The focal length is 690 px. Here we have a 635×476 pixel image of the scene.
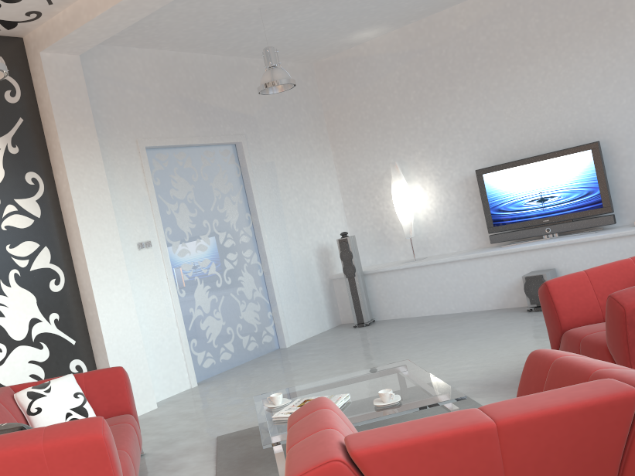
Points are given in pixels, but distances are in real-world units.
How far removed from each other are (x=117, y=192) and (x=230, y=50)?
2349 mm

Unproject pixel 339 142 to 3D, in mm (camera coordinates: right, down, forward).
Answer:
(291, -1293, 9320)

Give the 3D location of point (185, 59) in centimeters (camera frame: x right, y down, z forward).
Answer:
(-145, -196, 750)

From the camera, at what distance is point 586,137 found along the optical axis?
745cm

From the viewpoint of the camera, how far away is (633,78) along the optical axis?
7106mm

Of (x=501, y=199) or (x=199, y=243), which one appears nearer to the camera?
(x=199, y=243)

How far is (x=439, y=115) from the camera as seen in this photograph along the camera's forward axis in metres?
8.41

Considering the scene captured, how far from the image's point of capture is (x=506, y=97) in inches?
311

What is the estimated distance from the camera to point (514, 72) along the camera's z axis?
7.80 metres

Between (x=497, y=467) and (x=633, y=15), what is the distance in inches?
256

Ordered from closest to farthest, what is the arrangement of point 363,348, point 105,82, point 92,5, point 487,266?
point 92,5, point 105,82, point 363,348, point 487,266

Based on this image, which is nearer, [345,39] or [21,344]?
[21,344]

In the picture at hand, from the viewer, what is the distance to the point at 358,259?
8512mm

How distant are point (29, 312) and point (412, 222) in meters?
4.64

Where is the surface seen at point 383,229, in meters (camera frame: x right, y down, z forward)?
(0.87, -0.12, 9.11)

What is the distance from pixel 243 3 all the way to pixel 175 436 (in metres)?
3.92

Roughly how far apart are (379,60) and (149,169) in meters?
3.51

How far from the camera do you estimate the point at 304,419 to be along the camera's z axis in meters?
2.38

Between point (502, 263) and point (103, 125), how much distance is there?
14.5ft

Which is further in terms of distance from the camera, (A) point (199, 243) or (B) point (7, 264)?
(A) point (199, 243)

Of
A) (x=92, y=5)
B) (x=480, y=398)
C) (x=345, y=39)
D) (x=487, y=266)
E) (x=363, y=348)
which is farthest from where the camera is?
(x=345, y=39)

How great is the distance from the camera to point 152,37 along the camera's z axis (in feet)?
22.2

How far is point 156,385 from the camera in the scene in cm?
651
